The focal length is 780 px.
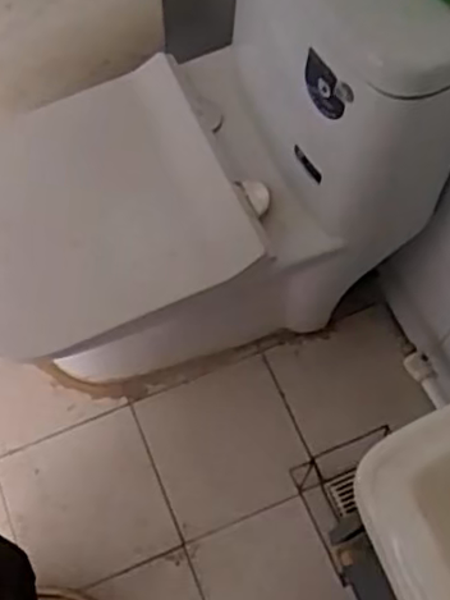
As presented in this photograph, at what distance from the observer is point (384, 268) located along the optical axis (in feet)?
4.148

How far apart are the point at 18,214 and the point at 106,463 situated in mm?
494

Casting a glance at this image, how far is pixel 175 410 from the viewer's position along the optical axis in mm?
1381

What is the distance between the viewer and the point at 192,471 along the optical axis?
1.324 m

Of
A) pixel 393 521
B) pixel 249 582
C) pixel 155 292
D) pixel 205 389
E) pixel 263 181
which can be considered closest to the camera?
pixel 393 521

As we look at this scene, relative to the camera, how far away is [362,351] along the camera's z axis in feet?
4.507

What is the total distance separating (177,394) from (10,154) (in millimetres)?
552

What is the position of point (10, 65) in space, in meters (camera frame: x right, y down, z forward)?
(-0.310, -0.338, 1.093)

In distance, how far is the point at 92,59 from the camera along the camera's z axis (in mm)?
1137

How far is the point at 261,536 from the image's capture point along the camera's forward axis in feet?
4.199

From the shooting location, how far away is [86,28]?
1.094 metres

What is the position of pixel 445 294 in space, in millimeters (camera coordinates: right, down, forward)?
(331, -9, 1186)

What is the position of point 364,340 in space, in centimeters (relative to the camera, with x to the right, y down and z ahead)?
(24.3, 7.0, 137.6)

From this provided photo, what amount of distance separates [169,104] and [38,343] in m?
0.391

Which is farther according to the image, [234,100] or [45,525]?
[45,525]

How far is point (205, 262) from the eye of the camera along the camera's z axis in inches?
38.70

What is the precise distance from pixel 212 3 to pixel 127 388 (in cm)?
66.8

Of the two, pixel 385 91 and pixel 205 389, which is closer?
pixel 385 91

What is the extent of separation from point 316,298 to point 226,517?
1.273 feet

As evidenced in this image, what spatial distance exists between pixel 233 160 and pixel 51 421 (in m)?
0.563

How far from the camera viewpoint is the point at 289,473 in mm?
1328

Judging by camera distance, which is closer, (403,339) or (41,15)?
(41,15)

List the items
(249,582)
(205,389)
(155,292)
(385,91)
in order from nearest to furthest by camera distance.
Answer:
(385,91)
(155,292)
(249,582)
(205,389)
